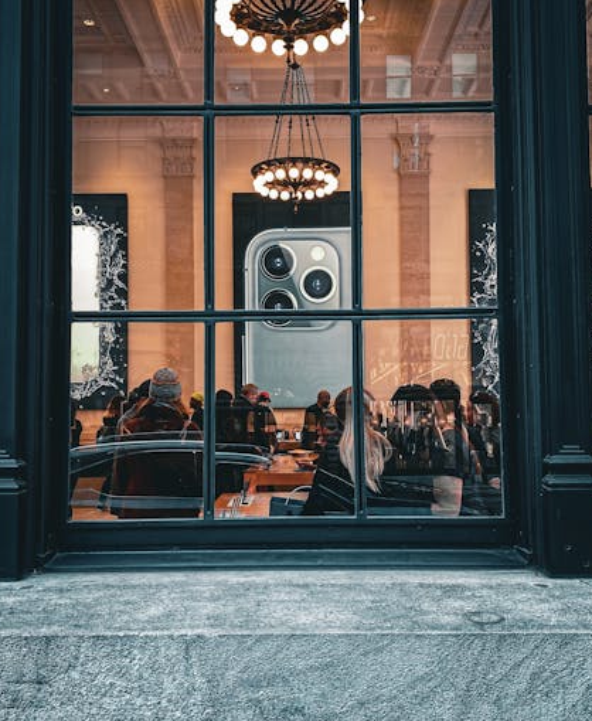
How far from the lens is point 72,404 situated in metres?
4.07

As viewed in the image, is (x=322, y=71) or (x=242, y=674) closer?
(x=242, y=674)

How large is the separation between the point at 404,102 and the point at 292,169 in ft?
6.08

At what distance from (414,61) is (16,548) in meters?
4.37

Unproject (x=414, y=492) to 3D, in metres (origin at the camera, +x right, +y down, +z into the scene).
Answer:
(0.69, 0.77, 4.31)

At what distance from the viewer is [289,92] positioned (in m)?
4.83

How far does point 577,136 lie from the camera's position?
3808mm

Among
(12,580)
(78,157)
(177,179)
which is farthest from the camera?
(177,179)

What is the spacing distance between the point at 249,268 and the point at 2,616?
284cm

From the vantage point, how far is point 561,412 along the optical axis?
3708 mm

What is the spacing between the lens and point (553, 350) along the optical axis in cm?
374

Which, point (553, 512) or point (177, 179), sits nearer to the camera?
point (553, 512)

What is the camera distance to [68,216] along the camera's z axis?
13.5 feet

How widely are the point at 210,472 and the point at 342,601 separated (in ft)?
4.10

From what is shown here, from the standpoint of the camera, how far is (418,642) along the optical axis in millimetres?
2677

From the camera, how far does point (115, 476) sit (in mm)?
4263

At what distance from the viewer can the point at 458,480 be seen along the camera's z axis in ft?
14.5

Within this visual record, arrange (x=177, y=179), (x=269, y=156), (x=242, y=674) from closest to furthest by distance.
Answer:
1. (x=242, y=674)
2. (x=177, y=179)
3. (x=269, y=156)

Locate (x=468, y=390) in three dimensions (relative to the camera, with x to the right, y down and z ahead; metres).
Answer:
(1.12, 0.19, 4.77)

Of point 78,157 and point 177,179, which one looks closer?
point 78,157

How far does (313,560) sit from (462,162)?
317 centimetres

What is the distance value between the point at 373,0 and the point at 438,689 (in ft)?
13.9

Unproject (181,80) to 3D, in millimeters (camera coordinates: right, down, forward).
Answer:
(-736, -1808, 4719)
